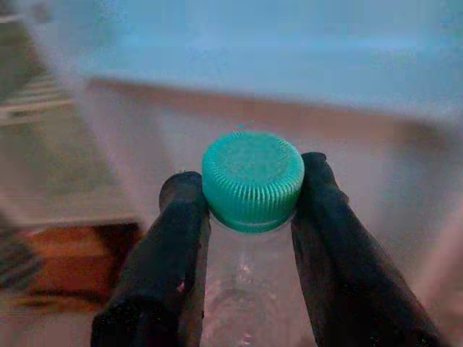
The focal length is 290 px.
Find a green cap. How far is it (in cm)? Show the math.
Position in the image: (253, 170)
Edges: (202, 182), (302, 182)
Apparent size = 302 − 202 = 100 px
Actual size ≈ 2.8 cm
Distance from the camera = focal length × actual size ÷ apparent size = 290 × 2.8 ÷ 100 = 8.1 cm
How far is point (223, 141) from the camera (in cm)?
9.2
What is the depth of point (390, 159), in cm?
20.4
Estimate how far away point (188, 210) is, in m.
0.07
